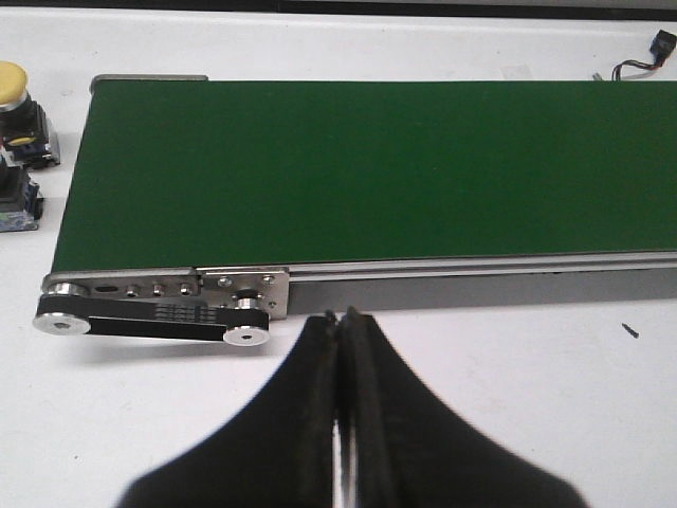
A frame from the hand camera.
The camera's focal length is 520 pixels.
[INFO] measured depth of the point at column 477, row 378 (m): 0.342
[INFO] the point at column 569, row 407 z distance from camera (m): 0.337
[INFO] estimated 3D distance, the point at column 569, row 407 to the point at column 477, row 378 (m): 0.060
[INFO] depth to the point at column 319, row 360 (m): 0.094
